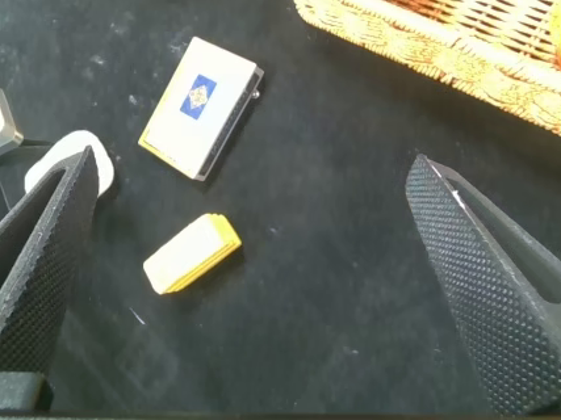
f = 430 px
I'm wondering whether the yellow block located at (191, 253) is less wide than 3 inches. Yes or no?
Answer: yes
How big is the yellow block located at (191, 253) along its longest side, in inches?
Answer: about 2.9 inches
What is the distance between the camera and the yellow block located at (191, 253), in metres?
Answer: about 0.303 metres
